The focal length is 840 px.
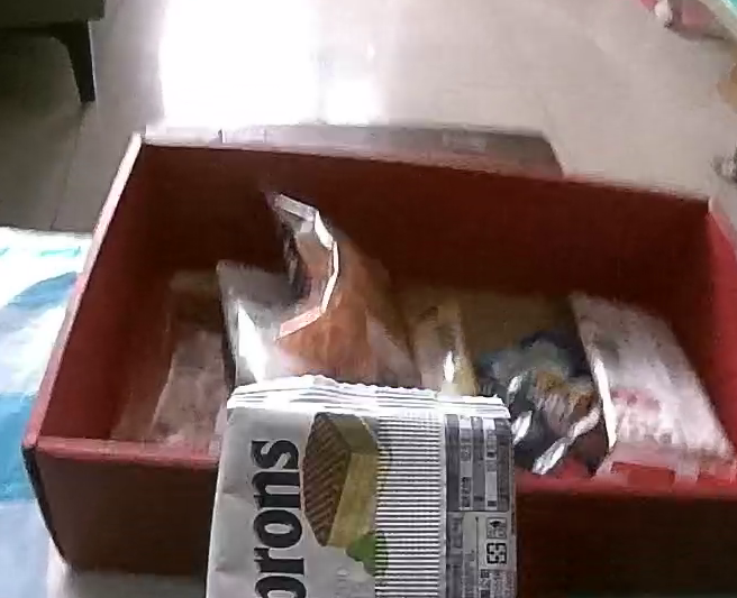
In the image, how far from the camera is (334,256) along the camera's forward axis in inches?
13.28

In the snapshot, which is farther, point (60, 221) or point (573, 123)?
point (573, 123)

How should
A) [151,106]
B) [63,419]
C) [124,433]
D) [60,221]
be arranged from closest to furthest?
[63,419], [124,433], [60,221], [151,106]

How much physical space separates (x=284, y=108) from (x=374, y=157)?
678mm

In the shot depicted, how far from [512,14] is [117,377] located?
1.166 metres

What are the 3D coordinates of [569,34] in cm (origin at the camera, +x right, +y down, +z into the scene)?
(32.1, -43.8, 128.8)

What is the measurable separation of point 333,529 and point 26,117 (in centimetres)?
94.3

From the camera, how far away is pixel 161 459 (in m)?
0.238

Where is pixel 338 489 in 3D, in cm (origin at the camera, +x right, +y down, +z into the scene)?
(-0.5, 3.4, 14.6)

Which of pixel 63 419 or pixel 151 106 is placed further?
pixel 151 106

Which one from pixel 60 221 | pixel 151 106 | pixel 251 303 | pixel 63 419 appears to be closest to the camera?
pixel 63 419

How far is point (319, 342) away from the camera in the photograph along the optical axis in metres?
0.305

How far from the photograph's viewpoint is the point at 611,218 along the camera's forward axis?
0.398 meters

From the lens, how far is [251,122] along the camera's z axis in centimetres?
99.0

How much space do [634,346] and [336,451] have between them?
26.1 centimetres

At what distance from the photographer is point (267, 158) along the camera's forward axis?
37.3 centimetres

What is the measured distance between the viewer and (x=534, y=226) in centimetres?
39.8

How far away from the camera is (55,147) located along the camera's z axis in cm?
91.0

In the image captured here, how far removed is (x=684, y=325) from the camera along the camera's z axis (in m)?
0.406

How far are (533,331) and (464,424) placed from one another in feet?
0.822

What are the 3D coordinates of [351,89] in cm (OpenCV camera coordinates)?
(-2.2, -27.7, 107.7)

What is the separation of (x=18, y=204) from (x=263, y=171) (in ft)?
1.826

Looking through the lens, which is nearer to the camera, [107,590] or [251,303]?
[107,590]
